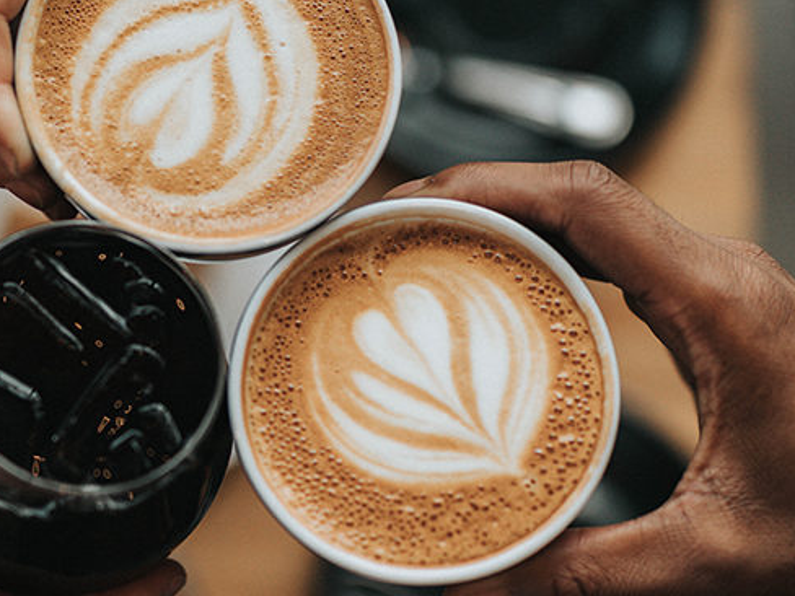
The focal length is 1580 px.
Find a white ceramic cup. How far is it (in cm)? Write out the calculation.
Pixel: (497, 233)
Edges: (409, 197), (447, 582)
Span in pixels = sqrt((447 - 409)^2 + (582 - 197)^2) = 387 px
True span: about 9.6 cm
Distance from the camera = focal length * true span / span in pixels = 1580 * 9.6 / 387 = 39.2 cm
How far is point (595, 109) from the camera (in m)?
0.55
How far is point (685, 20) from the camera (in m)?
0.55
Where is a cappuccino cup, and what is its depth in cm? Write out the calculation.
Pixel: (422, 391)
Edges: (243, 318), (606, 464)
Span in pixels = sqrt((606 - 243)^2 + (464 - 318)^2) = 391 px
True span: about 9.9 cm
Distance from the camera = focal length * true span / span in pixels = 1580 * 9.9 / 391 = 40.0 cm
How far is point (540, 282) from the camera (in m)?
0.40
